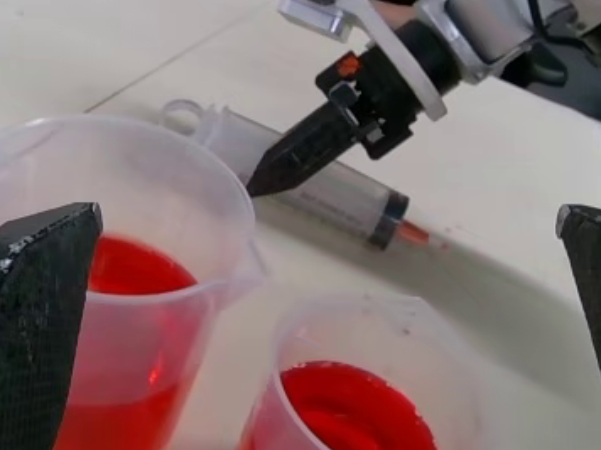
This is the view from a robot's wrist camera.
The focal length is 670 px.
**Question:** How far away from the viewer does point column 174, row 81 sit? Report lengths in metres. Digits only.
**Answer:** 0.487

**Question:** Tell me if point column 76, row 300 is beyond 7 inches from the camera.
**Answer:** no

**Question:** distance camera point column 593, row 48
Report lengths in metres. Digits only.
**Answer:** 0.350

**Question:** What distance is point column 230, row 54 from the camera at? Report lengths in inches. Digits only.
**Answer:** 21.7

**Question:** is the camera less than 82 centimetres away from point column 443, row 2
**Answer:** yes

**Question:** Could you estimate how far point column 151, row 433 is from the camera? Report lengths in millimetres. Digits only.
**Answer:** 239

